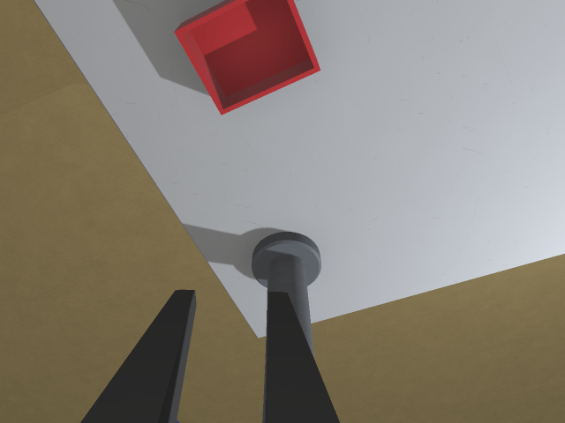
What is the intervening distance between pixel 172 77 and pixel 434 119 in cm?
27.5

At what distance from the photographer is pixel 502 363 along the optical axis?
1721 millimetres

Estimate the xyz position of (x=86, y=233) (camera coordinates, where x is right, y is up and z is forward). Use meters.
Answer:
(-0.596, -0.068, 1.289)

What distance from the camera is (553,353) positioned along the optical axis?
5.555 feet

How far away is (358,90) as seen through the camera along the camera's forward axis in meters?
0.433

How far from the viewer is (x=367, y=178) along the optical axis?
49.3 cm

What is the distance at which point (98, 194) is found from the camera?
3.967ft

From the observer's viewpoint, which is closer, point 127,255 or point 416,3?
point 416,3

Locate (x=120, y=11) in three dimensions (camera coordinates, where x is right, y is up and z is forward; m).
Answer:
(-0.147, 0.181, 0.385)

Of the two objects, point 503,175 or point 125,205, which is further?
point 125,205

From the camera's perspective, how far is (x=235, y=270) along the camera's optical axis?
57.1 cm

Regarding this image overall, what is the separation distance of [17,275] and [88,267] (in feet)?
0.785

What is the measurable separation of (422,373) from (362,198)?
4.889ft

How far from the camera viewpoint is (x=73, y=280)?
139.8cm

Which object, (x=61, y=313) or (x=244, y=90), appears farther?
(x=61, y=313)

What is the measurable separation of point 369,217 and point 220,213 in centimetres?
18.4

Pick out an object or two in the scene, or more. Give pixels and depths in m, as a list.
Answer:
- tray (247, 49): 0.404 m

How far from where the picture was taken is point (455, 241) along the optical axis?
551 millimetres
